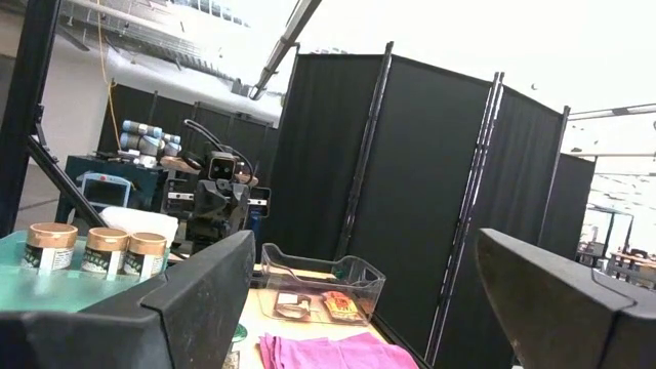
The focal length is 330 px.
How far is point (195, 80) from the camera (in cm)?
472.6
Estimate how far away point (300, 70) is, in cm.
175.4
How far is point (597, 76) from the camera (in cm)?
312.9
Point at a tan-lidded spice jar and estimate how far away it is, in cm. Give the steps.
Pixel: (51, 236)
Edges: (45, 270), (54, 222)
Size in pixels = √((54 − 45)² + (270 − 222)²) = 49 px
Real size ≈ 7.2 cm
Depth = focal length × real size / size in pixels = 330 × 7.2 / 49 = 48.5 cm
